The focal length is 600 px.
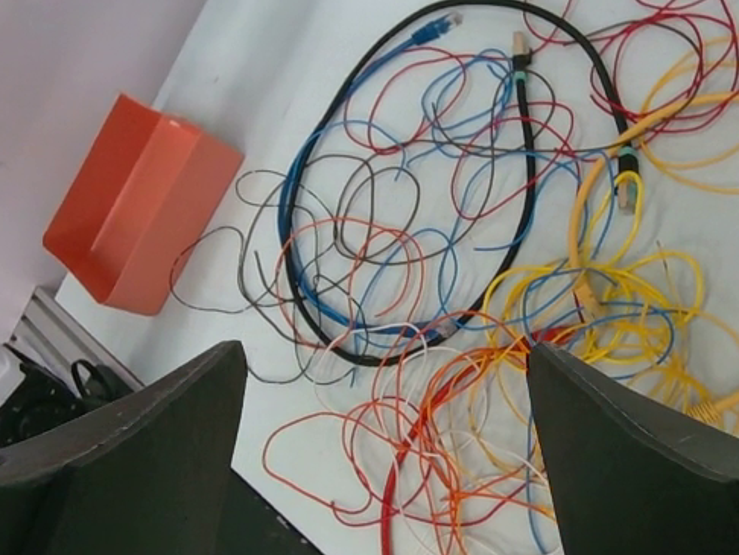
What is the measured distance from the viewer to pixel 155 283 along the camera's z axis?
601mm

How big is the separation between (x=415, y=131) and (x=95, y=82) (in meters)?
0.464

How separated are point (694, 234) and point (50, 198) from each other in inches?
28.36

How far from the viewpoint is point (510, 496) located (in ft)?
1.194

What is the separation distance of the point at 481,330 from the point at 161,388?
12.59 inches

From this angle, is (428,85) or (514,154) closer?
(514,154)

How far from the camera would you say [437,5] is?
0.515 metres

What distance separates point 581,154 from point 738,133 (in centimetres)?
9.5

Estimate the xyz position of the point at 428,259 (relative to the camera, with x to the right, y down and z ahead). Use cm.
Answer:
(4.5, -1.4, 45.1)

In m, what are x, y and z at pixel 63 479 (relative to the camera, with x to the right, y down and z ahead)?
(-0.035, 0.023, 0.068)

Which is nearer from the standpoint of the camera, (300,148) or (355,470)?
(355,470)

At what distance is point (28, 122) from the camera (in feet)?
2.312

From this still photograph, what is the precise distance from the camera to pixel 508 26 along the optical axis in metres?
0.472

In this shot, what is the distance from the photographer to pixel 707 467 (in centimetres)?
6.9

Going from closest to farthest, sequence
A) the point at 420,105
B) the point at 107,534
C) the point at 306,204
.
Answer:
the point at 107,534 < the point at 420,105 < the point at 306,204

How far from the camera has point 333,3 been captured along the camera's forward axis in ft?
1.989

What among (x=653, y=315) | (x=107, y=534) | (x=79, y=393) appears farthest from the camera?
(x=79, y=393)

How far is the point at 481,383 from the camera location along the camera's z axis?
1.297 ft

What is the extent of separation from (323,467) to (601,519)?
37.5 centimetres

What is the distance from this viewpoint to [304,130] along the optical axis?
574mm

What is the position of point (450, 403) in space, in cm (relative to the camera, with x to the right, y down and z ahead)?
(5.6, 8.6, 40.4)

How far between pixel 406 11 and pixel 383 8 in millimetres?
30

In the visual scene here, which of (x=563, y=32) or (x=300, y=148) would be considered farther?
(x=300, y=148)
